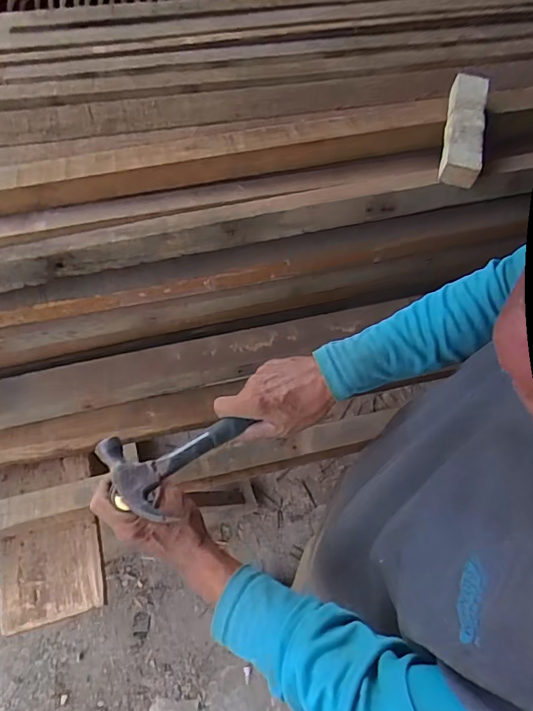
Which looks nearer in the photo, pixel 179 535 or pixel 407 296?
pixel 179 535

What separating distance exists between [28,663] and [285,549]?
2.300 feet

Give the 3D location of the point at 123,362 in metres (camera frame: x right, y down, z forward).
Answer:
(-0.209, 0.011, 0.689)

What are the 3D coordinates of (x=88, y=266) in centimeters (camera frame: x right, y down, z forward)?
(-22.8, -11.4, 60.8)

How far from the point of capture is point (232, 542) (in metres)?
1.341

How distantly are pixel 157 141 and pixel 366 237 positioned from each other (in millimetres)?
352

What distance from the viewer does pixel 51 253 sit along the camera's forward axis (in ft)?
1.926

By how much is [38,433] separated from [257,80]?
0.693 m

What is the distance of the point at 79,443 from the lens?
673mm

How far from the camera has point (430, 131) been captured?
74.5 centimetres

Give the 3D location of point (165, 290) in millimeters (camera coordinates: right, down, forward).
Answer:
(-143, -92, 667)

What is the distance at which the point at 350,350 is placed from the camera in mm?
507

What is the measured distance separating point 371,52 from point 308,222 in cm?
53.2

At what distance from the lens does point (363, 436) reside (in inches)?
26.33

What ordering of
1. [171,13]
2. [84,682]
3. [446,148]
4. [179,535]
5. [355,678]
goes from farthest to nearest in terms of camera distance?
[84,682]
[171,13]
[446,148]
[179,535]
[355,678]

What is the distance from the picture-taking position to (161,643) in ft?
3.989

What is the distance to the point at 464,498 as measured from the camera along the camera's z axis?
0.315 metres

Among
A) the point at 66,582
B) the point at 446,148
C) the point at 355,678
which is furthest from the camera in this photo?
the point at 446,148

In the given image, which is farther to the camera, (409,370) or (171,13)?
(171,13)

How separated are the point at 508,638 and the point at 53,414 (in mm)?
604

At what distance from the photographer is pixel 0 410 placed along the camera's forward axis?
0.646m

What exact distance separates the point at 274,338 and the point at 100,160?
14.03 inches

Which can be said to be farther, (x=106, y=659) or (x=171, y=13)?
(x=106, y=659)
